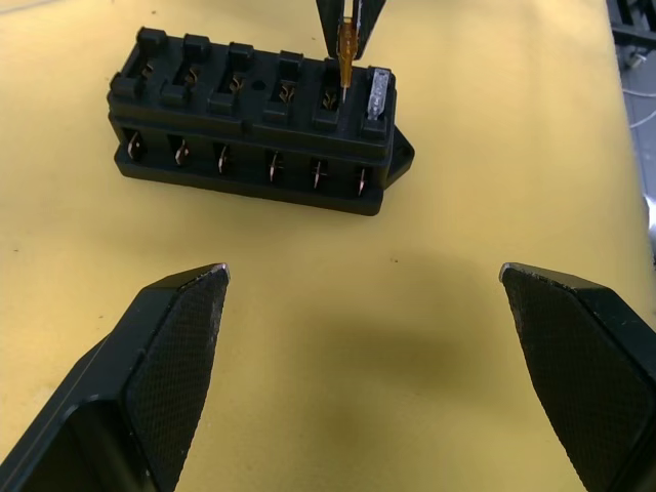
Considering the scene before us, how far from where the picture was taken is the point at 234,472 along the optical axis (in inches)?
4.10

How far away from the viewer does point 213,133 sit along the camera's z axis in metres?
0.12

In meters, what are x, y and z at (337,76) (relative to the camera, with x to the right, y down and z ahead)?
(0.003, -0.053, 0.132)

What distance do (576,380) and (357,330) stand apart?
63 millimetres

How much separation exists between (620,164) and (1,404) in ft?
0.77

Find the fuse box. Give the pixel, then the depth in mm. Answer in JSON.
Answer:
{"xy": [257, 137], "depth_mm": 124}

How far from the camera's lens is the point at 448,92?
179 millimetres

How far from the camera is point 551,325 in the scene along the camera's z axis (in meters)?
0.08

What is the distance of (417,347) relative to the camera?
120 mm

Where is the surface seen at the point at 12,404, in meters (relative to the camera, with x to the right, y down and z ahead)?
(-0.086, 0.046, 0.109)

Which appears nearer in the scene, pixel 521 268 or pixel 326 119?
pixel 521 268

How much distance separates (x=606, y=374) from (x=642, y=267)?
10.8 cm

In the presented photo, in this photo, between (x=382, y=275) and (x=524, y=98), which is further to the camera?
(x=524, y=98)

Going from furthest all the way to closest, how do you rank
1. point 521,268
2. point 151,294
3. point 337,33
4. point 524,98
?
point 524,98, point 337,33, point 521,268, point 151,294

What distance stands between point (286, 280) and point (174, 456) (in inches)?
2.68

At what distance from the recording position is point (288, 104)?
12.2cm

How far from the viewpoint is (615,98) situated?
191mm

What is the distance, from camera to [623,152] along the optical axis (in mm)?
174

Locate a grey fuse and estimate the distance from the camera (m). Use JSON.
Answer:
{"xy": [377, 94], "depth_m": 0.126}
